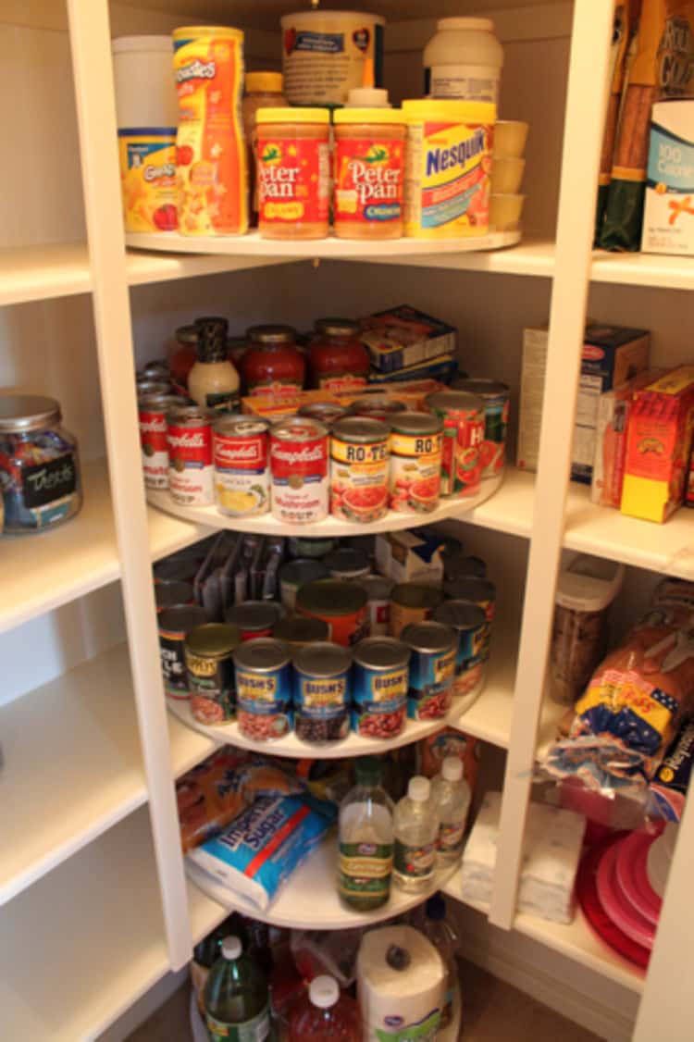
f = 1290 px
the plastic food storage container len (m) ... 0.18
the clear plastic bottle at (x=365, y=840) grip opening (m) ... 0.07
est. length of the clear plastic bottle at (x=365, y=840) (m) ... 0.20
